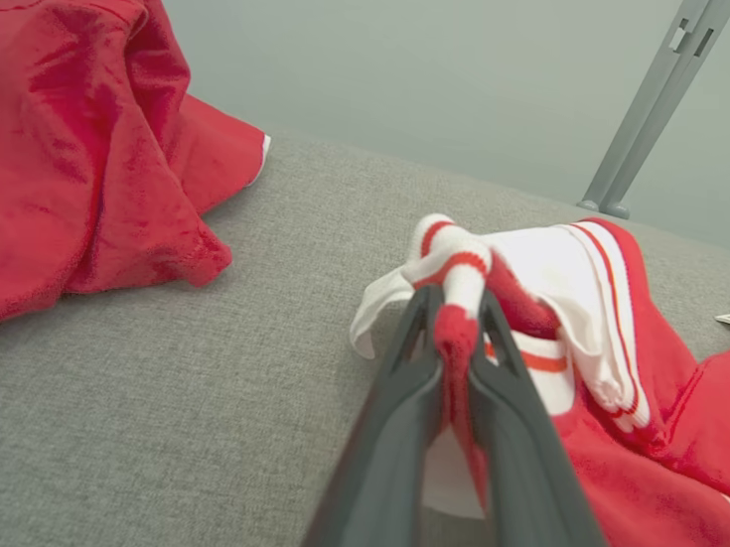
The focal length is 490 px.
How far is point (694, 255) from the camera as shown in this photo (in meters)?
0.347

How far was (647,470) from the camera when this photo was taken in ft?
0.438

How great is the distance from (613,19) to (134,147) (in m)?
0.558

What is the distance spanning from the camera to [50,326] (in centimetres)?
19.4

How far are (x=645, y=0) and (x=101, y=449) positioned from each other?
641 millimetres

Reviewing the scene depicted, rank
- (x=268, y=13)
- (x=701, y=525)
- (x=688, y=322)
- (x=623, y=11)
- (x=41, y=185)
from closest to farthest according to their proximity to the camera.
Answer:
1. (x=701, y=525)
2. (x=41, y=185)
3. (x=688, y=322)
4. (x=623, y=11)
5. (x=268, y=13)

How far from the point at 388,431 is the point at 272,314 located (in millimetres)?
153

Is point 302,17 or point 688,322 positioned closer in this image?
point 688,322

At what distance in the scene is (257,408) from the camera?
0.181 meters

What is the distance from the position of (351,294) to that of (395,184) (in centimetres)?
12.5

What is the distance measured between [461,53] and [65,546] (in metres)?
0.588

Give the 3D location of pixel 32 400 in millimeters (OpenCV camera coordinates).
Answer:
(-109, 42, 172)

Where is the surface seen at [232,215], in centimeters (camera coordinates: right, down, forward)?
(-6.8, -3.0, 26.5)

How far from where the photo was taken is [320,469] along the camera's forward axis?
0.167 m

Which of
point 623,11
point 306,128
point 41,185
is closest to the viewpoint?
point 41,185

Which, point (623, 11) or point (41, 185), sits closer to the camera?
point (41, 185)

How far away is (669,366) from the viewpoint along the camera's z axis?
0.184 meters

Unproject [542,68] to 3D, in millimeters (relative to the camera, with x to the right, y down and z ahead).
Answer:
(218, -253, 570)

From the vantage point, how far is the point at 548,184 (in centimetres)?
65.9

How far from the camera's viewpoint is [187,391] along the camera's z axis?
7.16 inches

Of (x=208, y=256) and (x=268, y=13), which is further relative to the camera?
(x=268, y=13)

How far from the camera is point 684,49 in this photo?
1.749 ft

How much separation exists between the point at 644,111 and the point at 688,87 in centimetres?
6.1
